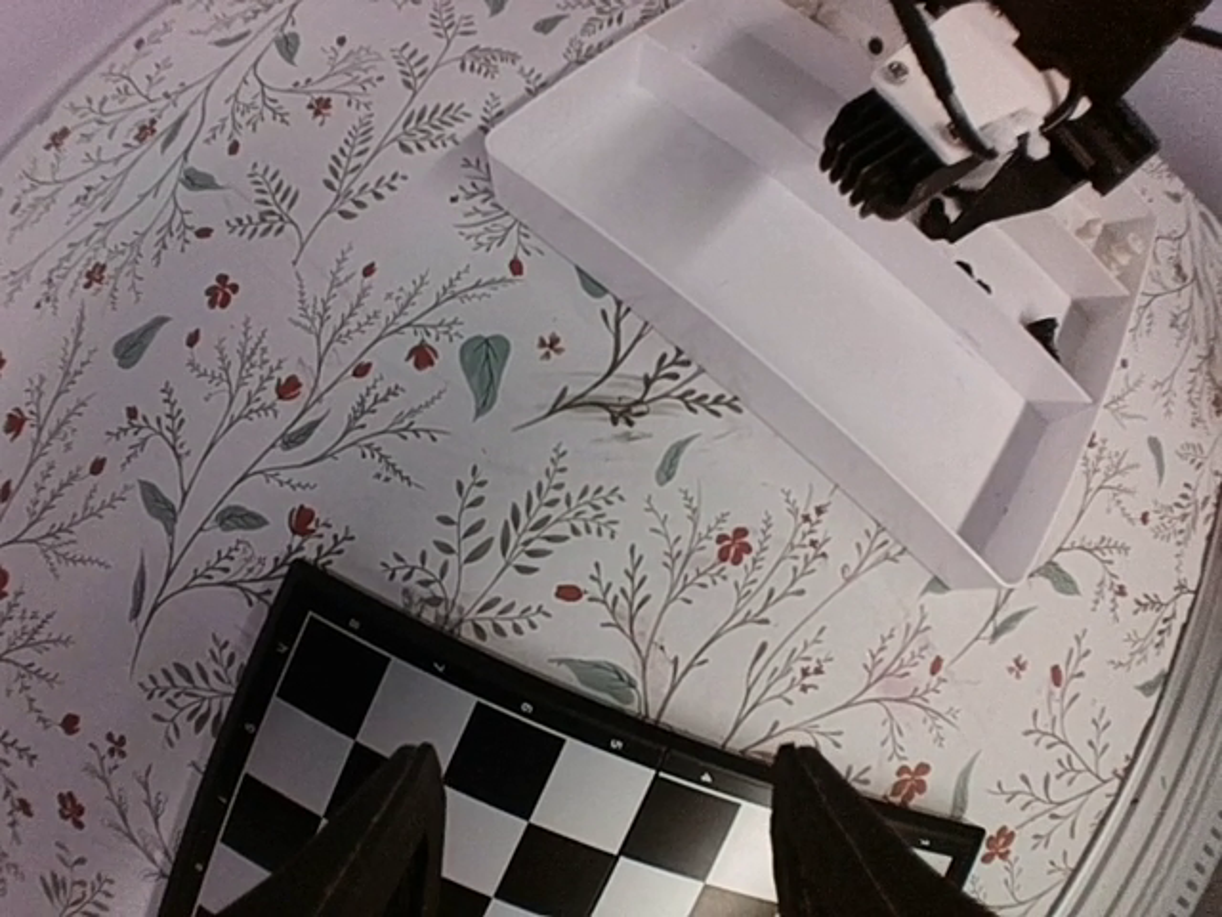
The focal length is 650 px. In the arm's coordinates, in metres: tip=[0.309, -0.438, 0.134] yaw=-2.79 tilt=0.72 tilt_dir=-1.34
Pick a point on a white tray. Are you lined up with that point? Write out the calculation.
White tray: pixel (663, 167)
Where the gripper would land, going straight down: (572, 700)
Error right in the picture ≈ 0.037 m
Error up in the picture ≈ 0.218 m
Picture right, in the arm's axes = (cos(yaw), sin(yaw)) = (cos(-2.79), sin(-2.79)) = (-0.939, -0.344)
Picture up, in the arm's axes = (-sin(yaw), cos(yaw)) = (0.344, -0.939)
Move = error right × picture right + error up × picture up = 0.037 × (-0.939, -0.344) + 0.218 × (0.344, -0.939) = (0.040, -0.217) m
Target = tip + move = (0.309, -0.438) + (0.040, -0.217) = (0.349, -0.655) m
Length of the move = √(0.040² + (-0.217)²) = 0.221 m
Lined up (within 0.02 m)? 0.221 ≥ 0.02, so no
